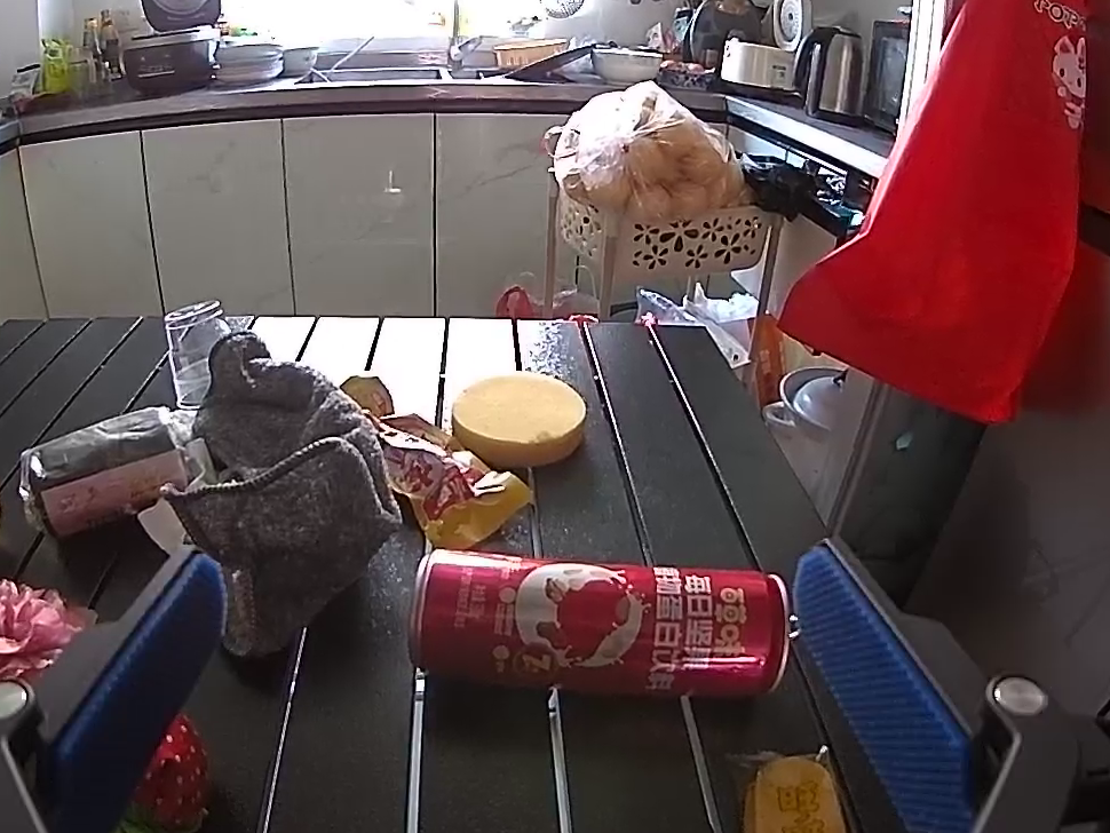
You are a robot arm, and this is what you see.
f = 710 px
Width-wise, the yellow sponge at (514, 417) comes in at 3 in.
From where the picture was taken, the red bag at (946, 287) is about 27 in away.
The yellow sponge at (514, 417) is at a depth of 18 in.
